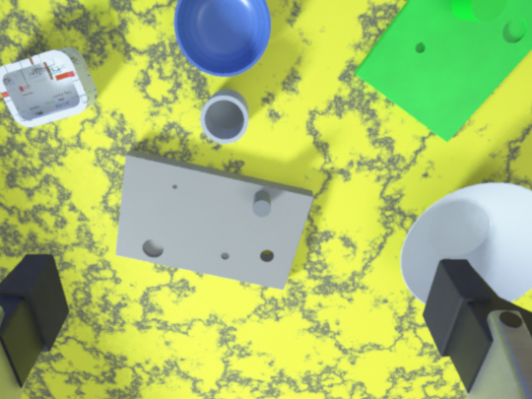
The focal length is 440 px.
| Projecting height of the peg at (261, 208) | 0.028 metres |
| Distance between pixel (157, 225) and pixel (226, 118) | 0.150 metres |
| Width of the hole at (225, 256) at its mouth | 0.010 metres |
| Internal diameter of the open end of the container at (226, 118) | 0.040 metres |
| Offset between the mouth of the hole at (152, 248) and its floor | 0.007 metres |
